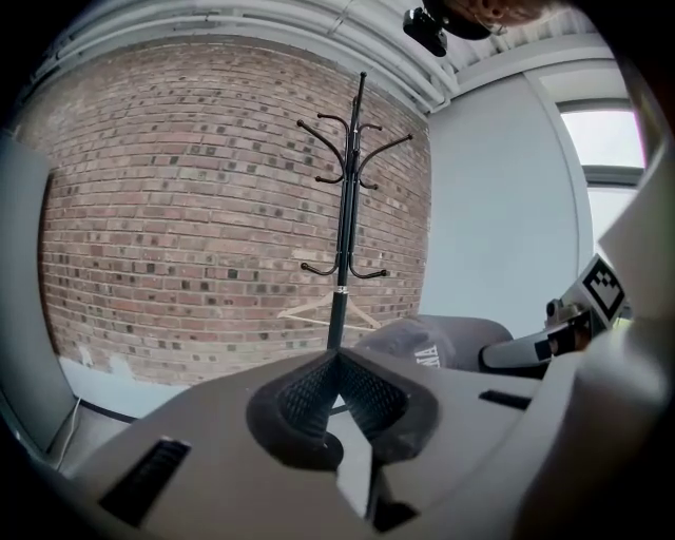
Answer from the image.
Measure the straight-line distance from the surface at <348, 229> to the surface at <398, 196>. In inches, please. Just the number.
29.4

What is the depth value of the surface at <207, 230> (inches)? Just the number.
21.5

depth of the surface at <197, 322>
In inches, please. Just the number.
21.9

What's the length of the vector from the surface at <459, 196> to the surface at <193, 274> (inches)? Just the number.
69.7

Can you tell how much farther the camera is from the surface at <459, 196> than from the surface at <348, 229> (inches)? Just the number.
20.5

